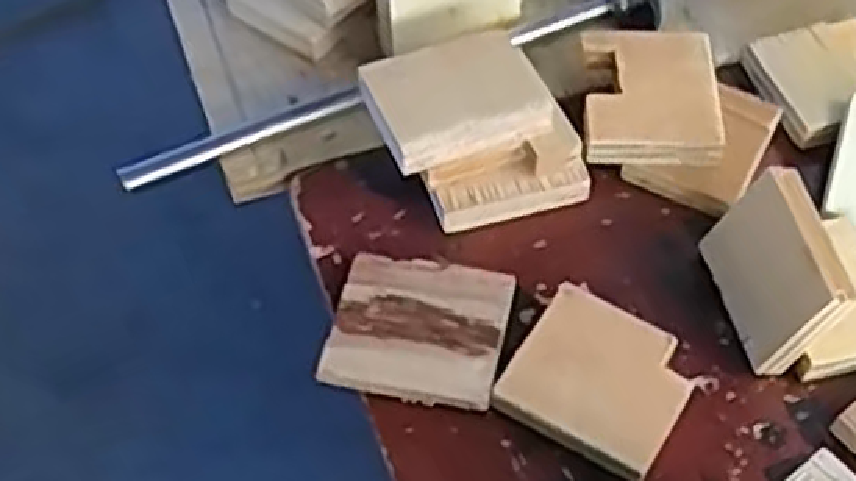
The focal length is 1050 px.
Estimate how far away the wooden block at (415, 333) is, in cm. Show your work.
Endpoints: (332, 319), (502, 354)
Physical span: about 9.5 cm
Span in pixels = sqrt((502 - 332)^2 + (354 - 319)^2) = 174 px
Distance from the camera = focal length * physical span / span in pixels = 1050 * 9.5 / 174 = 57.3 cm
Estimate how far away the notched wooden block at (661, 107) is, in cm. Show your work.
Endpoints: (584, 105), (720, 105)
Physical span: about 8.4 cm
Span in pixels = 720 - 584 = 136 px
Distance from the camera = focal length * physical span / span in pixels = 1050 * 8.4 / 136 = 64.9 cm
